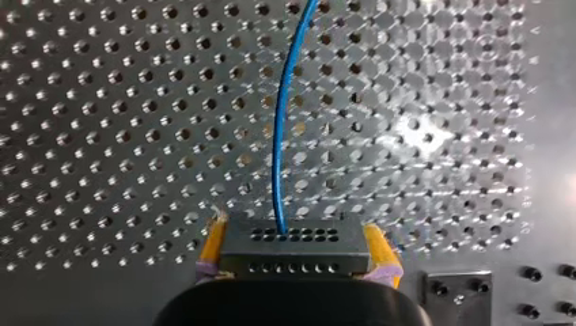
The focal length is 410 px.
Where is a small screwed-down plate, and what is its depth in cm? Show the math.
Pixel: (453, 291)
Opposite edges: (417, 298), (491, 298)
Span in the image = 491 - 417 = 74 px
True span ~ 5.3 cm
Distance = focal length * true span / span in the image = 410 * 5.3 / 74 = 29.4 cm
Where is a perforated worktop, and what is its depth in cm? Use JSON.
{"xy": [102, 136], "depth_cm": 28.0}
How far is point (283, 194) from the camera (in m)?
0.291
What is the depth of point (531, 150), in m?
0.291
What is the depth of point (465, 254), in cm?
30.3
